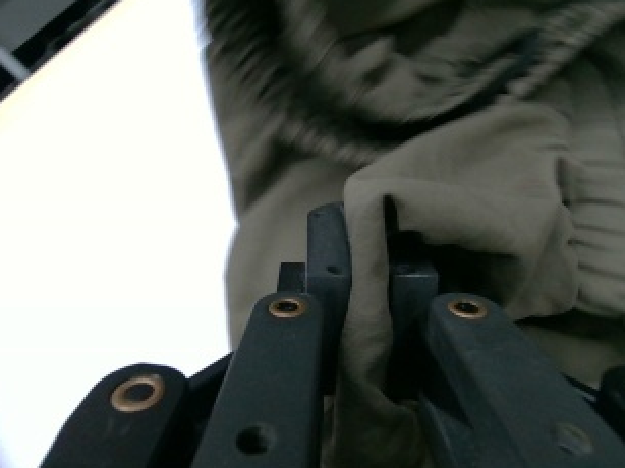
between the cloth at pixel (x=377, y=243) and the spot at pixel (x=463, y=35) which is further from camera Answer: spot at pixel (x=463, y=35)
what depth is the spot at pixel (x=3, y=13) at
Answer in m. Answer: 1.359
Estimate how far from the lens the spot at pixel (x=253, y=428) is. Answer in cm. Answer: 5.0
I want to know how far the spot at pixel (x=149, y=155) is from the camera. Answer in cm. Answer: 27.1
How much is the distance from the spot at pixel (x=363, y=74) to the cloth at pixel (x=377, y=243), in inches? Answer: 2.5
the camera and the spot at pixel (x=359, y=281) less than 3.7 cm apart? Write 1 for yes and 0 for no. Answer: 0
